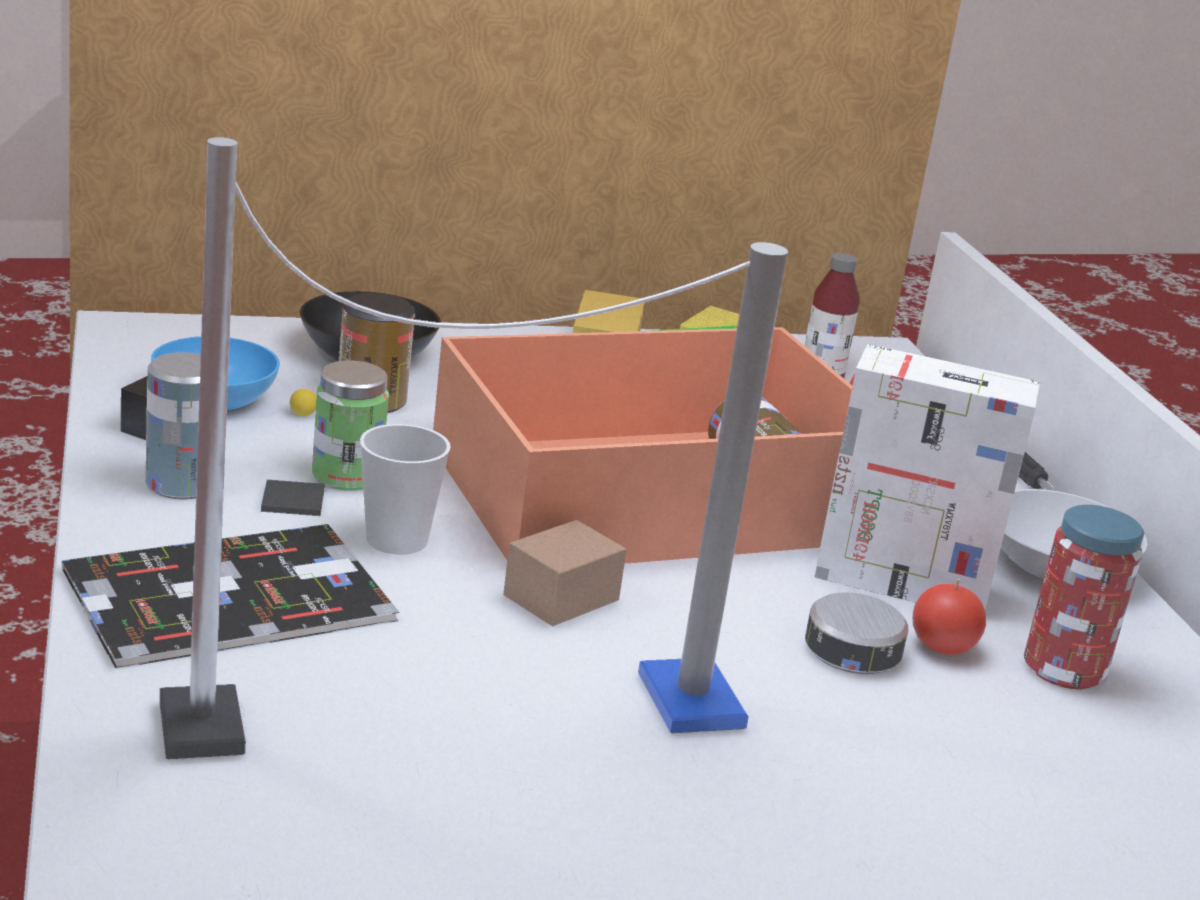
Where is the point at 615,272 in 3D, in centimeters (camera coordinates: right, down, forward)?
(1.9, -22.1, 221.2)

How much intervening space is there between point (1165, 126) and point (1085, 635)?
11.765 ft

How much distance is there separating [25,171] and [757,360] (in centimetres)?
284.0

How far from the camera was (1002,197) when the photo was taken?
183.62 inches

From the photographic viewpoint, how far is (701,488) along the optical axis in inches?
63.82

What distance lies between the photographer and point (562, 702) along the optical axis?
55.35 inches

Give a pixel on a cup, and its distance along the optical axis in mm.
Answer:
(401, 485), 1550 mm

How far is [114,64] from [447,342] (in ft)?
1.815

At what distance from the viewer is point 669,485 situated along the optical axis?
1606 mm

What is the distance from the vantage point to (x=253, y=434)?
1.774 metres

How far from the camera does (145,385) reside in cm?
173.3

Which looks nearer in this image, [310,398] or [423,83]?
[310,398]

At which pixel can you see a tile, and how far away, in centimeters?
(293, 497), 164.9 centimeters

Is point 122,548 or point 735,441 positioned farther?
point 122,548

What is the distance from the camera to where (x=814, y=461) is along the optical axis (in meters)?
1.656

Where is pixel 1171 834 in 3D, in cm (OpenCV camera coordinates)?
(43.3, 29.1, 134.6)

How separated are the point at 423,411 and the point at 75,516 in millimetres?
420

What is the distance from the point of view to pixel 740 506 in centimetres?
134.6

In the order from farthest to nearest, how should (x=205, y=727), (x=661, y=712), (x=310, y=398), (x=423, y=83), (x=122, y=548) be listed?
(x=423, y=83)
(x=310, y=398)
(x=122, y=548)
(x=661, y=712)
(x=205, y=727)
